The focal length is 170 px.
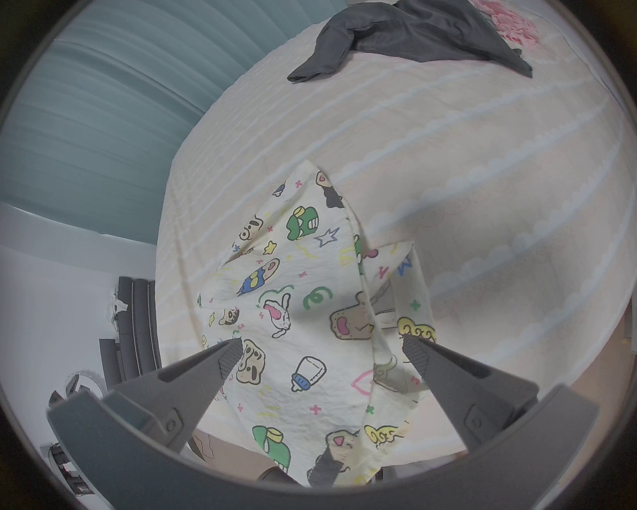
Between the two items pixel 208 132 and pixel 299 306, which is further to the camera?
pixel 208 132

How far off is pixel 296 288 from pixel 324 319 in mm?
34

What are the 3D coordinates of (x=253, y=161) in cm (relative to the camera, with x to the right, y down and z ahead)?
(-12.5, -18.0, 29.5)

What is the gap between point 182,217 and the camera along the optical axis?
1.453 feet

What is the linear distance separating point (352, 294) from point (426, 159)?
0.522ft

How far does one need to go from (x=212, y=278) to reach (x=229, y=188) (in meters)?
0.209

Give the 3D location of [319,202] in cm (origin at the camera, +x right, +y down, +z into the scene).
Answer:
(0.2, -6.3, 20.1)

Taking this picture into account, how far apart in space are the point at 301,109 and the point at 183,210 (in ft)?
1.507

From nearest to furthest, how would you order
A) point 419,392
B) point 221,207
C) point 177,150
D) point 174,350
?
point 419,392 → point 221,207 → point 174,350 → point 177,150

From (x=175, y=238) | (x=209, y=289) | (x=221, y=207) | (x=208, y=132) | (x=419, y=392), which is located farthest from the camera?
(x=208, y=132)

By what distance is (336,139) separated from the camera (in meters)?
0.209

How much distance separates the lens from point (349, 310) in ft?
0.397

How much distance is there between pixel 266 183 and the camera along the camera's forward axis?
0.852 feet

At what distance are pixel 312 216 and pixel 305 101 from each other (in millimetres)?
263

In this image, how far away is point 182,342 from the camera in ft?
1.074

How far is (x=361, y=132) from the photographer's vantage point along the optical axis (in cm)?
19.2

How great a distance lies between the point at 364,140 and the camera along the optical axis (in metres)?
0.188

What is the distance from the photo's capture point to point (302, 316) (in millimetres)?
131

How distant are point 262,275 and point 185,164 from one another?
0.820m

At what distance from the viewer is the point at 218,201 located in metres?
0.334

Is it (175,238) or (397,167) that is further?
(175,238)

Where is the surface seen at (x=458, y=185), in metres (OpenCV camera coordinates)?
(0.136, -0.067, 0.131)

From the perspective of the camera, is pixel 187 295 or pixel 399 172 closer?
pixel 399 172
